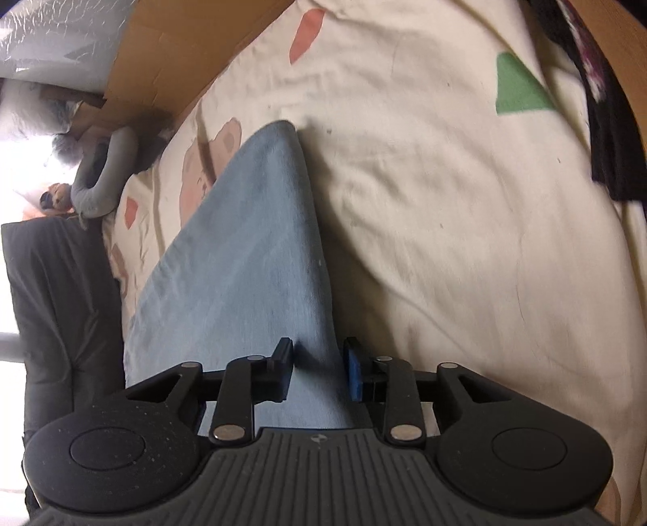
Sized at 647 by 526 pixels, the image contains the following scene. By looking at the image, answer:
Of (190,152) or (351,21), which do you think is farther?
(190,152)

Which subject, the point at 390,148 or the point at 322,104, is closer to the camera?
the point at 390,148

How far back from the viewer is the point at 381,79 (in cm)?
16.9

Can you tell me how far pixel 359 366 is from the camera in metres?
0.100

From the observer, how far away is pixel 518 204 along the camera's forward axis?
103 millimetres

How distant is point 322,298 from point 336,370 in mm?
40

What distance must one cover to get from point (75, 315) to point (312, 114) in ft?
2.822

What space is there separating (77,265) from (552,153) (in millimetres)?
965

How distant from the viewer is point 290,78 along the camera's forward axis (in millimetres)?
255

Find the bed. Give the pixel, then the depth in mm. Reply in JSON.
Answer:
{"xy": [445, 223], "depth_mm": 132}

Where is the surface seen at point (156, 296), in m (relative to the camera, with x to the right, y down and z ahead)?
(-0.208, 0.028, 0.343)

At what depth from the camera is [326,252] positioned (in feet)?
0.571

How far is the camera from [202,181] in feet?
1.250

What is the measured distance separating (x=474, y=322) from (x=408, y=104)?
127 mm

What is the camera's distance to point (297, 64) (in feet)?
0.820

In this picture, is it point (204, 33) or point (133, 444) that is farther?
point (204, 33)

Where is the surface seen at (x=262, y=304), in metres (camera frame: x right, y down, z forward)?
(-0.039, 0.021, 0.200)

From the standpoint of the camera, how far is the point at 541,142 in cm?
9.2
